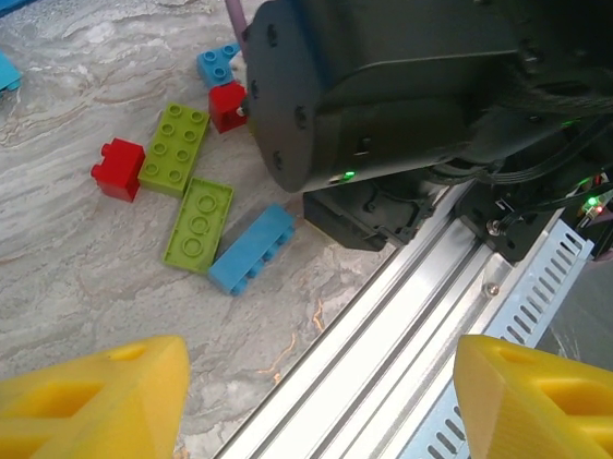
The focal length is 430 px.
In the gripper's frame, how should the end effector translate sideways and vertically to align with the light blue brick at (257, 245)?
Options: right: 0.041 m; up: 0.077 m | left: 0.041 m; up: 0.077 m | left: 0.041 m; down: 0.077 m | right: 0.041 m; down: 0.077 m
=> left: 0.041 m; down: 0.077 m
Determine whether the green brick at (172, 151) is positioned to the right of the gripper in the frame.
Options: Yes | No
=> No
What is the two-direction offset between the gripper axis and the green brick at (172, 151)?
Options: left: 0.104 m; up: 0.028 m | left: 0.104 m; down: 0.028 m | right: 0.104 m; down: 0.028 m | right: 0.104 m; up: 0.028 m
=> left: 0.104 m; down: 0.028 m
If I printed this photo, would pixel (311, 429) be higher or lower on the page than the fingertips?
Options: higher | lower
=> lower
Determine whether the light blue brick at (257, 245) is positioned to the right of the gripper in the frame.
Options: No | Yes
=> No
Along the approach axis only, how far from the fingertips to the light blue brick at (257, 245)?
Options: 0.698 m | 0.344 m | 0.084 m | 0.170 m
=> 0.170 m
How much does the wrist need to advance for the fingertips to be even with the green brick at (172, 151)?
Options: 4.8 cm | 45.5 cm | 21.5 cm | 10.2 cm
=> 21.5 cm
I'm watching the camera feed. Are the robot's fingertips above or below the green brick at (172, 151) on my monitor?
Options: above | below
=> below
